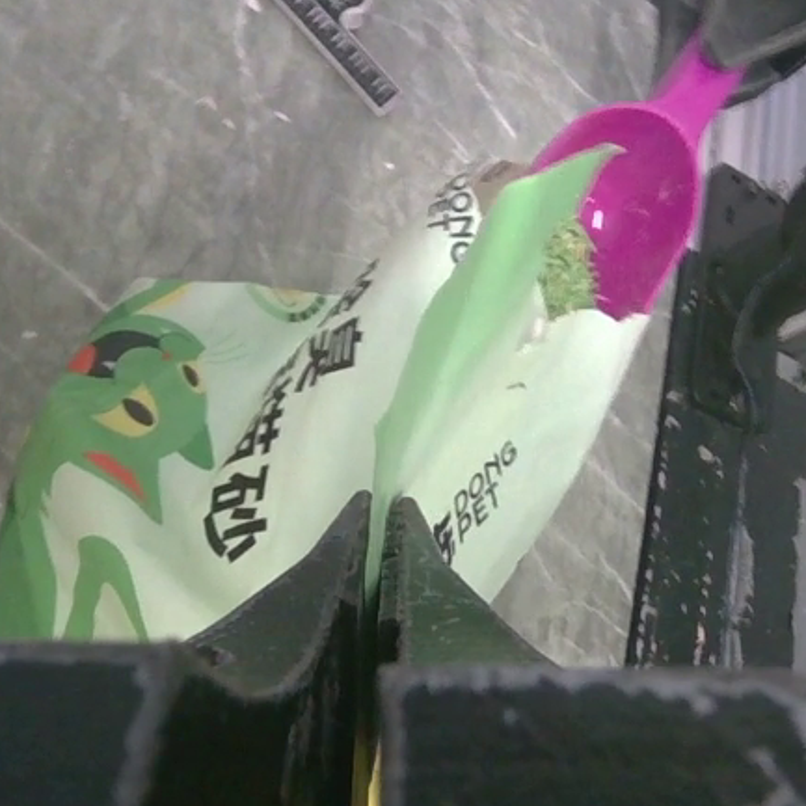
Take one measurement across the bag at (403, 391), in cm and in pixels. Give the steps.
True span: about 19.3 cm
Edge pixels: (27, 442), (625, 362)
Span in pixels = sqrt((625 - 27)^2 + (442 - 362)^2) = 603 px
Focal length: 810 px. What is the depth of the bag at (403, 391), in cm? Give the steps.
Depth = focal length * true span / span in pixels = 810 * 19.3 / 603 = 25.9 cm
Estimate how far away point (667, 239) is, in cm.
27.8
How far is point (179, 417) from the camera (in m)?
0.274
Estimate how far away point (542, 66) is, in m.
0.554
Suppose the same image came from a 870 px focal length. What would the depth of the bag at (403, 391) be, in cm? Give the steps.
Depth = focal length * true span / span in pixels = 870 * 19.3 / 603 = 27.8 cm
